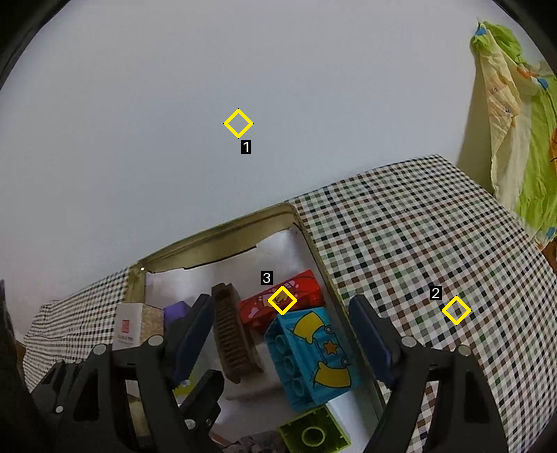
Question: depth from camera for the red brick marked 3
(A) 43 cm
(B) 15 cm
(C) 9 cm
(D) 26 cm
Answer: B

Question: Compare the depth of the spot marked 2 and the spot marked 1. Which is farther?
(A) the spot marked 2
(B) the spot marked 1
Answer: B

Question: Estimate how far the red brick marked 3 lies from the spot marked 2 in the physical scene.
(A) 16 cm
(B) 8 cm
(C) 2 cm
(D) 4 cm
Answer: A

